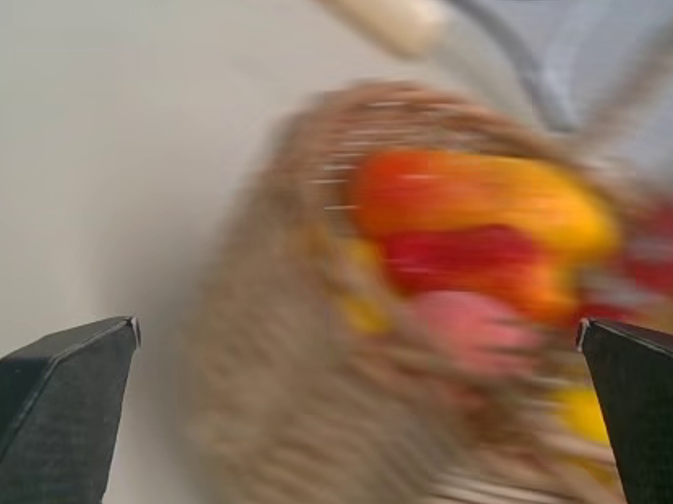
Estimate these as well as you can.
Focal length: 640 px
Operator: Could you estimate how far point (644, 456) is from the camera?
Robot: Depth: 8.2 cm.
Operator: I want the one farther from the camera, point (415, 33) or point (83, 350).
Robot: The farther one is point (415, 33).
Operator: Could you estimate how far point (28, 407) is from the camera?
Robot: Estimated at 6.4 cm.
